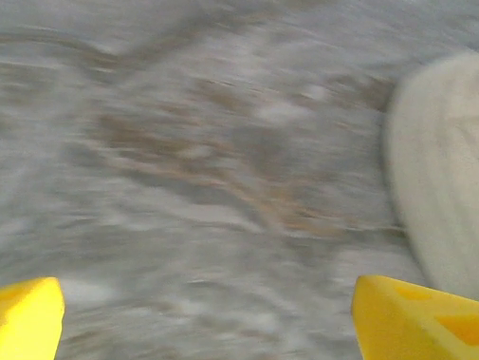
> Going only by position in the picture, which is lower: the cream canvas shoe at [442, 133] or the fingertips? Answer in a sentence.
The fingertips are lower in the picture.
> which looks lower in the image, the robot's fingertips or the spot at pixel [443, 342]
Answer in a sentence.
In the image, the spot at pixel [443, 342] appears lower than the robot's fingertips.
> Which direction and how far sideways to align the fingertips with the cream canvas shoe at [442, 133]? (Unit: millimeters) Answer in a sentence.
I need to move sideways to line up with the cream canvas shoe at [442, 133], and the move is 134 mm right.
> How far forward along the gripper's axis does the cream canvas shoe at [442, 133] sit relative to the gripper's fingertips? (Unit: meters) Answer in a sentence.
The remaining forward travel before the fingers are even with the cream canvas shoe at [442, 133] is 0.128 m.
